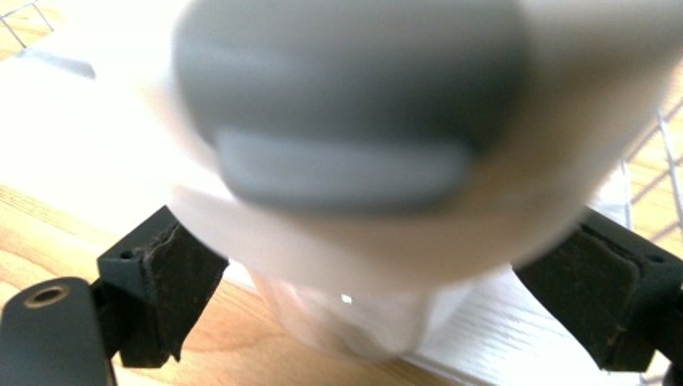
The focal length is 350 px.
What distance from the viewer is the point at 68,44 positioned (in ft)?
0.847

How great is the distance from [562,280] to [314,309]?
9.0 cm

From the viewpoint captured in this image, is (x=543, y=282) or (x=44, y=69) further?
(x=44, y=69)

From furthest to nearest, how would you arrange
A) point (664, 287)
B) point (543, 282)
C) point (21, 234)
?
1. point (21, 234)
2. point (543, 282)
3. point (664, 287)

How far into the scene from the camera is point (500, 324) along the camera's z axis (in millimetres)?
124

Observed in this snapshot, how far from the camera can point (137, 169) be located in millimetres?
178

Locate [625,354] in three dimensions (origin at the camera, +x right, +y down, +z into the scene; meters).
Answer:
(0.053, 0.030, 0.065)

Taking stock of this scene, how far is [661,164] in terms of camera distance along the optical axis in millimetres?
186

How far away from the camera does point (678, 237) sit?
16.0 centimetres

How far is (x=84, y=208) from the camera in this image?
0.165 meters

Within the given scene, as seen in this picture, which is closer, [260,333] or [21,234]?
[260,333]

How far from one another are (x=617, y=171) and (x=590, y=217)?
0.394 feet

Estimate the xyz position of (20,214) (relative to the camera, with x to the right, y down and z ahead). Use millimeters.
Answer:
(-169, 12, 183)

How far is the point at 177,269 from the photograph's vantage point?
2.84 inches

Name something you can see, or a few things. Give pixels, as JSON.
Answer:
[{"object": "grey lid", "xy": [347, 135]}]

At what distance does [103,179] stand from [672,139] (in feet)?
1.016

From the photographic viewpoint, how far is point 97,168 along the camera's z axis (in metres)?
0.180
